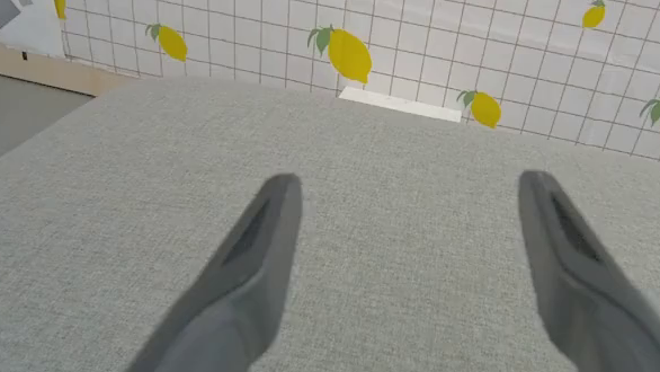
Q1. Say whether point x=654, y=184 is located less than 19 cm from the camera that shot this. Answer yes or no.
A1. No.

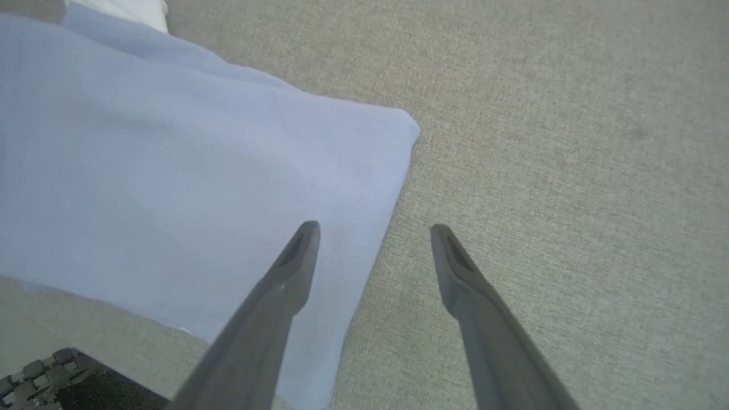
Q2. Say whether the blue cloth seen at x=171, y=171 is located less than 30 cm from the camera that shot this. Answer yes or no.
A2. Yes.

